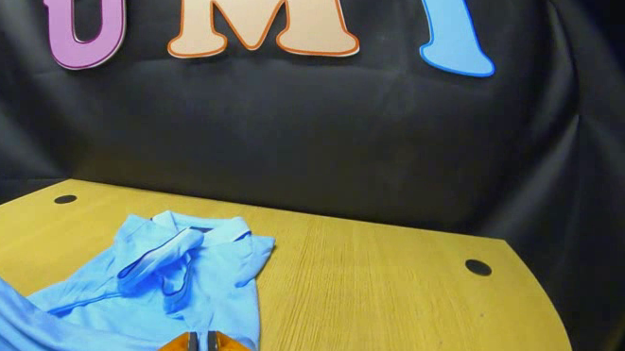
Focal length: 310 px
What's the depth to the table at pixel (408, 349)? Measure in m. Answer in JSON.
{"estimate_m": 0.265}
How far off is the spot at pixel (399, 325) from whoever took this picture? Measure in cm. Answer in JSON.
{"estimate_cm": 30.3}
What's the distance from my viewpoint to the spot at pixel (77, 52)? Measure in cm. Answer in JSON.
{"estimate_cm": 48.5}
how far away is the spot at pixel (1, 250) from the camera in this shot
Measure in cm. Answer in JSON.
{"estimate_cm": 26.8}
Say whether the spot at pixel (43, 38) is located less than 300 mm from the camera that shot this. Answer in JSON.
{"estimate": false}
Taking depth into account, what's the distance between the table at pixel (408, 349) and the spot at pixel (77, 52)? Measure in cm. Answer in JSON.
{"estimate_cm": 85.3}
